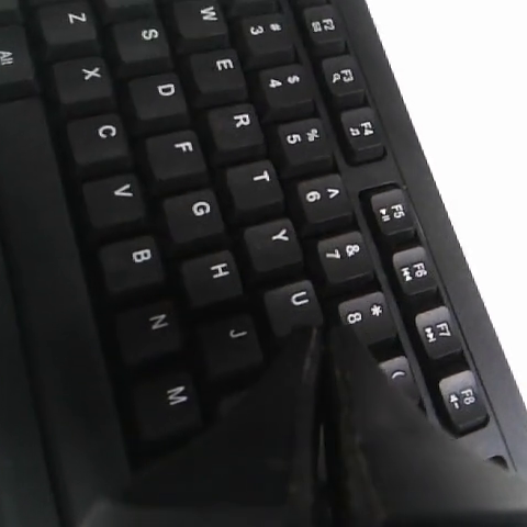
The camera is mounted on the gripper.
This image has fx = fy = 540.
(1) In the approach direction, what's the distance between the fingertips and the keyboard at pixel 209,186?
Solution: Around 53 mm to go.
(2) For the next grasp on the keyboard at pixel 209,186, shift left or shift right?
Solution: That's left.
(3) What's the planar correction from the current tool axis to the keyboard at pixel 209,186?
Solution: Go 32 mm left and 33 mm up.
